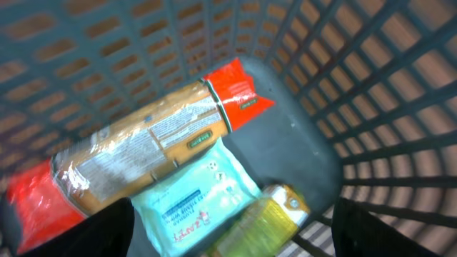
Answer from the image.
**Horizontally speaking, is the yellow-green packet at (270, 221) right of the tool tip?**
yes

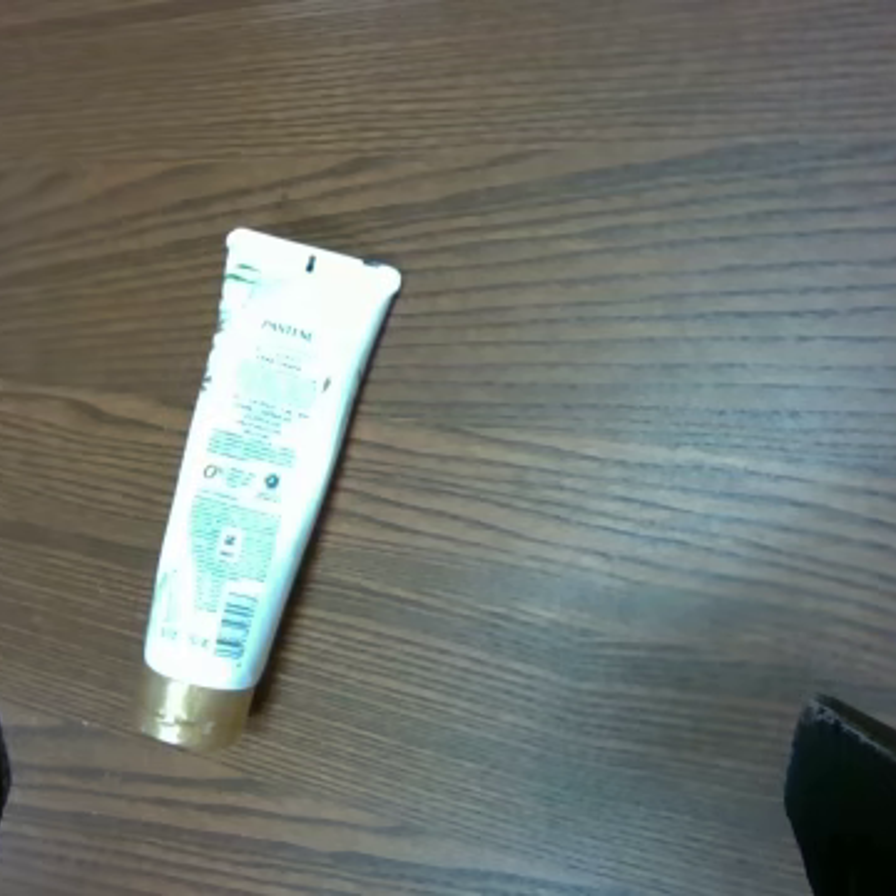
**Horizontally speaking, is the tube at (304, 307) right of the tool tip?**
no

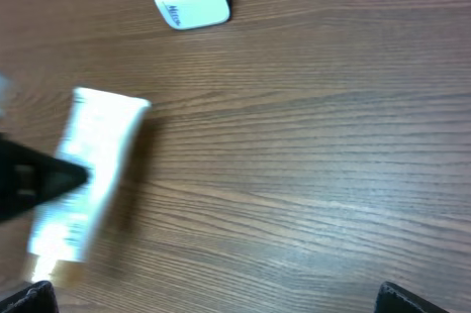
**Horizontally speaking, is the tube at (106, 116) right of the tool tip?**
no

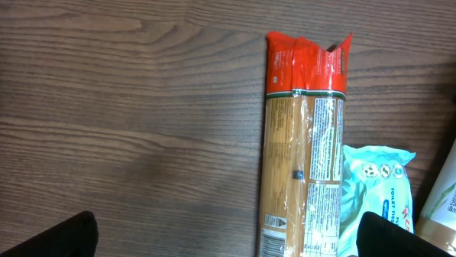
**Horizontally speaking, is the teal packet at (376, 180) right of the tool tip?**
yes

